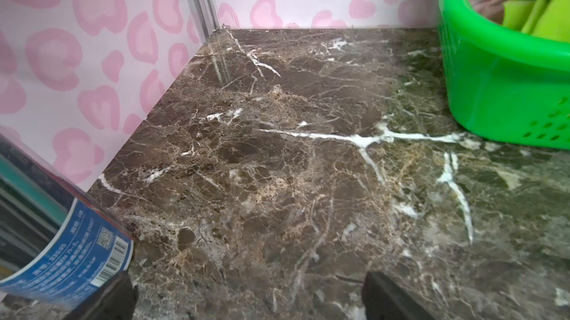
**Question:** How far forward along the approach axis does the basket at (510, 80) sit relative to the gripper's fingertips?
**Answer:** 0.100 metres

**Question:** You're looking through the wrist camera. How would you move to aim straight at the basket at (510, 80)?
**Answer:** Right 0.173 metres, up 0.052 metres

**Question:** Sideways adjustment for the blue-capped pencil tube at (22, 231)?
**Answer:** Left 0.126 metres

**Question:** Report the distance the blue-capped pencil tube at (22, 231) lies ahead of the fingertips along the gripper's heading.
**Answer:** 0.037 metres

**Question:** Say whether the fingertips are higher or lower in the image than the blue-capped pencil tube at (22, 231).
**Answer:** Lower

